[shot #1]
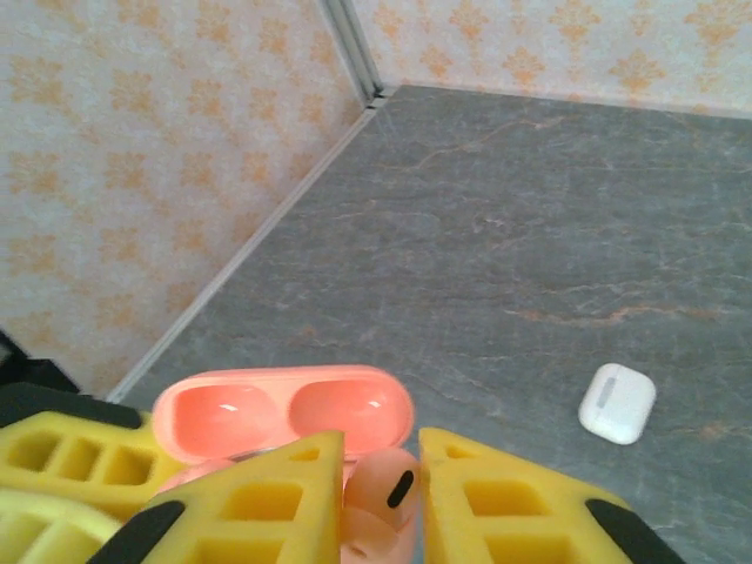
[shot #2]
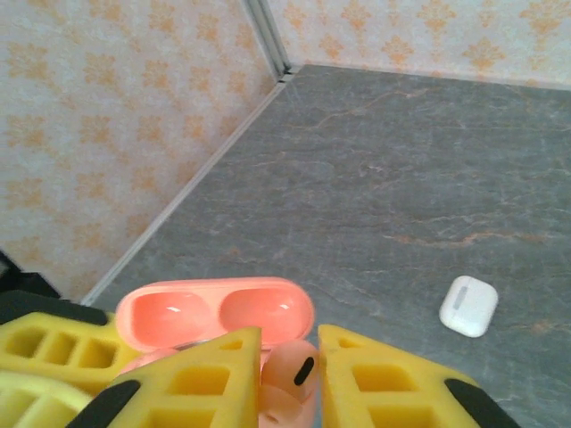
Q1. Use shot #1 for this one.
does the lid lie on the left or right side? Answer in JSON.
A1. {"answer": "left"}

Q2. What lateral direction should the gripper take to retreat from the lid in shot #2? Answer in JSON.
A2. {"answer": "right"}

